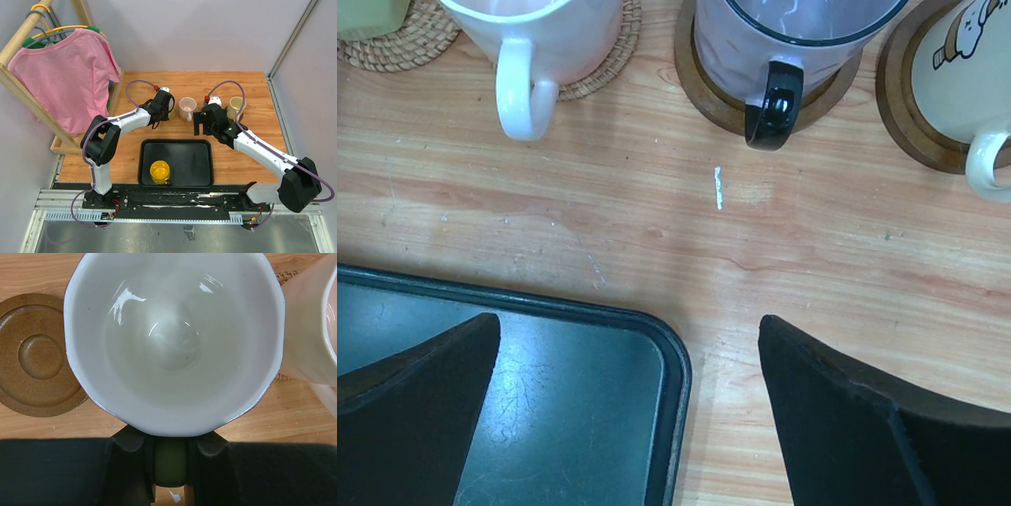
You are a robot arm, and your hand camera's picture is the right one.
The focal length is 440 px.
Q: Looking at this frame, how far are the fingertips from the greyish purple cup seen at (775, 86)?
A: 117 millimetres
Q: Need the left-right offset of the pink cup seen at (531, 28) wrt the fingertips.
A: 41 millimetres to the left
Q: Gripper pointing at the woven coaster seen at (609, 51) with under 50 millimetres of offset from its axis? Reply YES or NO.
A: YES
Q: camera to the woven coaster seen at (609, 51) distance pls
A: 251 millimetres
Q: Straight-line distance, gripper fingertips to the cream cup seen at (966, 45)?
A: 213 millimetres
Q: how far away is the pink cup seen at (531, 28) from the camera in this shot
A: 181 millimetres
